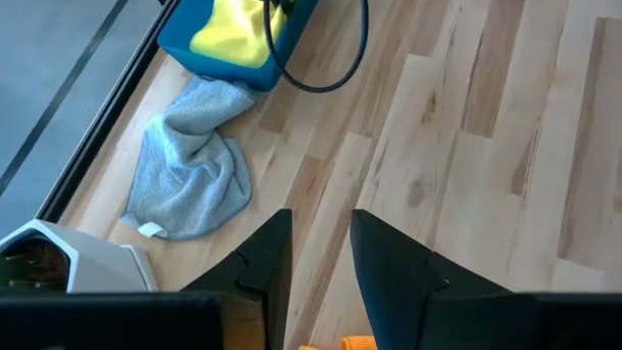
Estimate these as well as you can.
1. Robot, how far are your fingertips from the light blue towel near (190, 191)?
My estimate: 37.3 cm.
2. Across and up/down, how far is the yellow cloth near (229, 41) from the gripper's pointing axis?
It's 10.8 cm left and 6.4 cm up in the gripper's frame.
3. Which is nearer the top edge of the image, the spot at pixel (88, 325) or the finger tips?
The finger tips are nearer the top of the image than the spot at pixel (88, 325).
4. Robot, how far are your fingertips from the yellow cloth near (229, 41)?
My estimate: 43.0 cm.
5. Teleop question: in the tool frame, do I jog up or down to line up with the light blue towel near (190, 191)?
You'd move down.
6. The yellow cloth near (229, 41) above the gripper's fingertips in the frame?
Yes.
